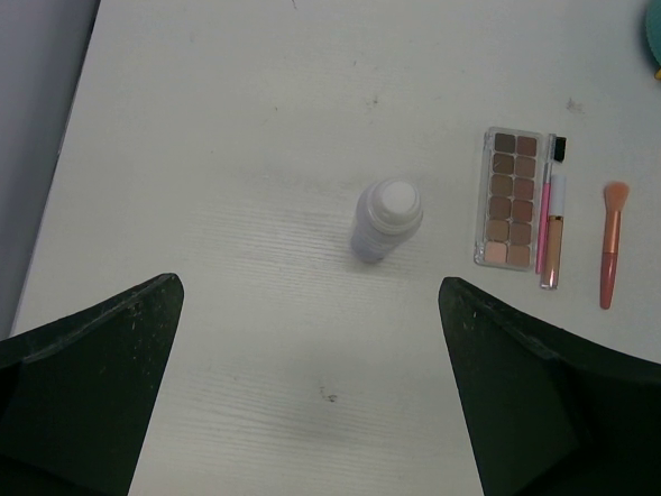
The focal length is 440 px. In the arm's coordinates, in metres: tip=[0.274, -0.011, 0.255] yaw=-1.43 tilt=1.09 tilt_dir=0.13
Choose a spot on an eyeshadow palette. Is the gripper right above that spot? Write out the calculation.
Eyeshadow palette: pixel (514, 154)
Spot straight below the gripper: (312, 309)
Error right in the picture ≈ 0.187 m
Error up in the picture ≈ 0.144 m
Picture right, in the arm's axes = (cos(yaw), sin(yaw)) = (cos(-1.43), sin(-1.43)) = (0.140, -0.990)
Picture up, in the arm's axes = (-sin(yaw), cos(yaw)) = (0.990, 0.140)
Move = error right · picture right + error up · picture up = 0.187 · (0.140, -0.990) + 0.144 · (0.990, 0.140) = (0.169, -0.165) m
Goal = tip + move = (0.274, -0.011) + (0.169, -0.165) = (0.443, -0.176) m
Length of the move = √(0.169² + (-0.165)²) = 0.236 m
Lined up (within 0.02 m)? 0.236 ≥ 0.02, so no
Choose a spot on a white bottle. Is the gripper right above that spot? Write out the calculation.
White bottle: pixel (389, 214)
Spot straight below the gripper: (312, 309)
Error right in the picture ≈ 0.042 m
Error up in the picture ≈ 0.047 m
Picture right, in the arm's axes = (cos(yaw), sin(yaw)) = (cos(-1.43), sin(-1.43)) = (0.140, -0.990)
Picture up, in the arm's axes = (-sin(yaw), cos(yaw)) = (0.990, 0.140)
Move = error right · picture right + error up · picture up = 0.042 · (0.140, -0.990) + 0.047 · (0.990, 0.140) = (0.052, -0.035) m
Goal = tip + move = (0.274, -0.011) + (0.052, -0.035) = (0.326, -0.046) m
Length of the move = √(0.052² + (-0.035)²) = 0.063 m
Lined up (within 0.02 m)? 0.063 ≥ 0.02, so no
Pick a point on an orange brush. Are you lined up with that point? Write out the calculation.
Orange brush: pixel (616, 190)
Spot straight below the gripper: (312, 309)
Error right in the picture ≈ 0.279 m
Error up in the picture ≈ 0.110 m
Picture right, in the arm's axes = (cos(yaw), sin(yaw)) = (cos(-1.43), sin(-1.43)) = (0.140, -0.990)
Picture up, in the arm's axes = (-sin(yaw), cos(yaw)) = (0.990, 0.140)
Move = error right · picture right + error up · picture up = 0.279 · (0.140, -0.990) + 0.110 · (0.990, 0.140) = (0.148, -0.261) m
Goal = tip + move = (0.274, -0.011) + (0.148, -0.261) = (0.422, -0.272) m
Length of the move = √(0.148² + (-0.261)²) = 0.300 m
Lined up (within 0.02 m)? 0.300 ≥ 0.02, so no
